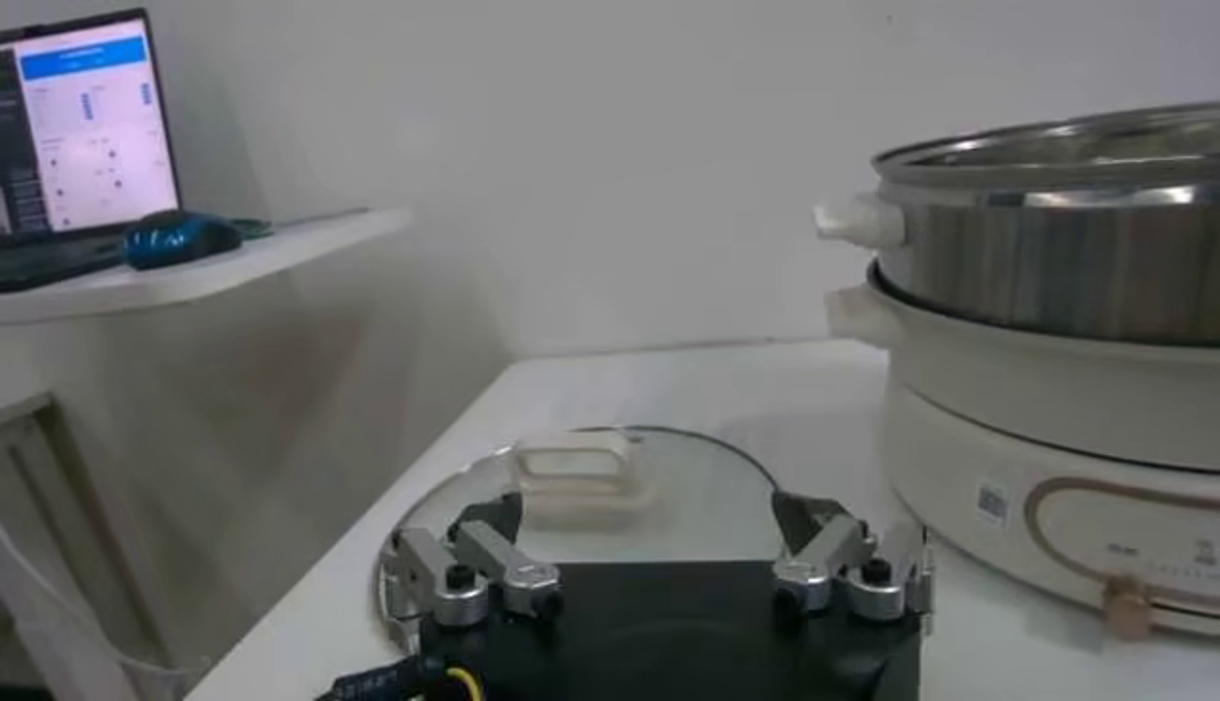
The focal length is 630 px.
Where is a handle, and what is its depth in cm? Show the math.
Location: (858, 220)
Edges: (814, 220), (902, 220)
Size in pixels = 902 - 814 = 88 px
Real size ≈ 4.8 cm
Depth = focal length × real size / size in pixels = 630 × 4.8 / 88 = 34.4 cm
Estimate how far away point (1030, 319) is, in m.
0.282
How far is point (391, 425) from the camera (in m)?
0.875
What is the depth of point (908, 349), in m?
0.361
